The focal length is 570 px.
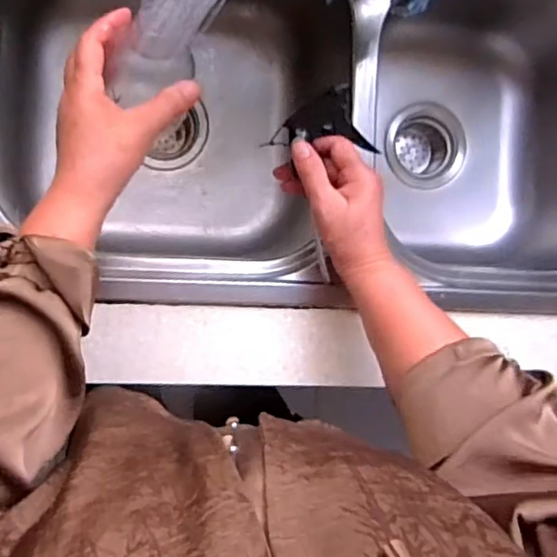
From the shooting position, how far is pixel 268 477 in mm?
294

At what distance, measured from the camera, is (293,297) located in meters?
0.542

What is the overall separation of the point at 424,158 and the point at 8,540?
69.9 centimetres

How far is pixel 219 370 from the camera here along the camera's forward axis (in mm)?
534

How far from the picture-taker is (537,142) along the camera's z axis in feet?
2.450

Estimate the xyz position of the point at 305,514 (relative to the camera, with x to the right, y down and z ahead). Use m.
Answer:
(0.010, 0.107, 0.274)

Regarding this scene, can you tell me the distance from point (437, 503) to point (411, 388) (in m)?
0.152

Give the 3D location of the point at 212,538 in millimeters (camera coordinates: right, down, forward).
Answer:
(-30, 110, 249)

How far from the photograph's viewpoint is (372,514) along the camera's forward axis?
27.2 cm

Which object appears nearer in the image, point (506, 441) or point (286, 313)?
point (506, 441)

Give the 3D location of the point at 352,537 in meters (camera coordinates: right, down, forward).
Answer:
(0.030, 0.110, 0.261)

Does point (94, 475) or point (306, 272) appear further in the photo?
point (306, 272)

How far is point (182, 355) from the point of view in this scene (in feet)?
1.718

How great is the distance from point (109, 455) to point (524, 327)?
45.2 centimetres

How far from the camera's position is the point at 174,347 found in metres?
0.521

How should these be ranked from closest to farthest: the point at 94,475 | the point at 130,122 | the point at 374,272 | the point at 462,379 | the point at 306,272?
the point at 94,475
the point at 130,122
the point at 462,379
the point at 374,272
the point at 306,272

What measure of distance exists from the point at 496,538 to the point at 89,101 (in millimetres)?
336

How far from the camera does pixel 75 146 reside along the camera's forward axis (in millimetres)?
358

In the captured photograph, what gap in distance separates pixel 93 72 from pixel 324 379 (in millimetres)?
347

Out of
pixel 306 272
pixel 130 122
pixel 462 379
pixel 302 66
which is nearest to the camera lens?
pixel 130 122

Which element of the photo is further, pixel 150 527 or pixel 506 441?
pixel 506 441

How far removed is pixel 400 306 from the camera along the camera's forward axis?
1.525 feet

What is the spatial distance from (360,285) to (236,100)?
0.336m
